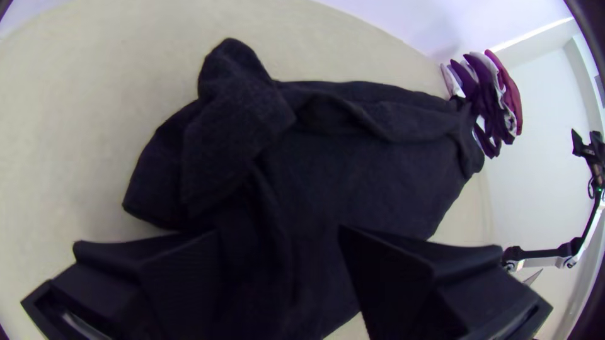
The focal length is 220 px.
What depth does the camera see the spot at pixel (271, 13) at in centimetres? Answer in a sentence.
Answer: The camera is separated from the spot at pixel (271, 13) by 17.1 cm.
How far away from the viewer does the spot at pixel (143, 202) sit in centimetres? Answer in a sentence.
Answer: From the viewpoint of this photo, the spot at pixel (143, 202) is 8.5 cm away.
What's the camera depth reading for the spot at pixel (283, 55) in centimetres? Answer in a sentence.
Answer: From the lens, the spot at pixel (283, 55) is about 16.3 cm away.
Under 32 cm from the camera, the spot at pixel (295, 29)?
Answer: yes
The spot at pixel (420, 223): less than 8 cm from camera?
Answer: no
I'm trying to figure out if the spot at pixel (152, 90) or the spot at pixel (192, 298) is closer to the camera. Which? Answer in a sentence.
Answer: For the spot at pixel (152, 90) versus the spot at pixel (192, 298), closer to the camera is the spot at pixel (192, 298).
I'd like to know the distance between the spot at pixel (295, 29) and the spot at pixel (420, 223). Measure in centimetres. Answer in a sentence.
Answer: A string stretched from the spot at pixel (295, 29) to the spot at pixel (420, 223) would measure 22.9 cm.
